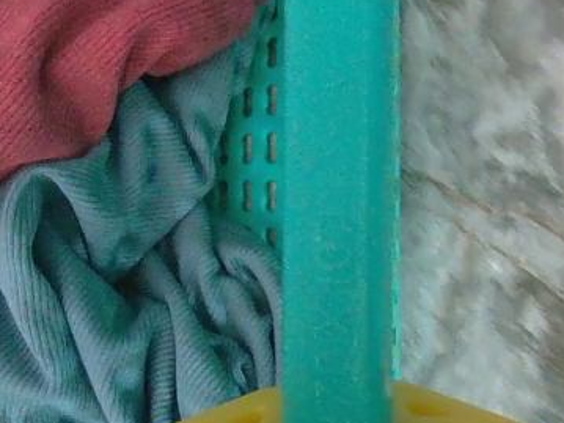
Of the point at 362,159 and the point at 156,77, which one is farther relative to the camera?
the point at 156,77

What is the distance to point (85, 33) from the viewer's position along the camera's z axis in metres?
0.148

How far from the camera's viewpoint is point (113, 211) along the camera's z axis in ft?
0.523

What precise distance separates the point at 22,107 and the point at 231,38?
56 mm

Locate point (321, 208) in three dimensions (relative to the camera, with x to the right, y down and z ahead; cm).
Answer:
(0.4, 0.0, 6.4)

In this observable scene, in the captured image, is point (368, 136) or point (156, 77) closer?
point (368, 136)

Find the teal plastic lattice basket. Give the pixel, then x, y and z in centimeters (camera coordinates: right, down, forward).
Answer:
[335,120], at (0.6, -0.9, 6.3)

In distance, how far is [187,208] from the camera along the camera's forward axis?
0.171 m

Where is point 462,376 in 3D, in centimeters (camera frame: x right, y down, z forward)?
(5.0, 4.5, 16.6)

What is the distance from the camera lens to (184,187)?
0.169 m

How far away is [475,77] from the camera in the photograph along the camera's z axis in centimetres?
16.4

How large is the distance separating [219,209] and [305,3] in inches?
4.75

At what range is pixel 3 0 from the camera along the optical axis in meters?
0.145

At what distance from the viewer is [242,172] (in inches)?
7.03

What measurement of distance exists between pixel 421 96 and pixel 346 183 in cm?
11.8

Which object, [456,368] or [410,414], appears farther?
[456,368]

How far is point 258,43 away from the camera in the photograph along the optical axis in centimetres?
17.9

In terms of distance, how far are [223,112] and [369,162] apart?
0.379 ft
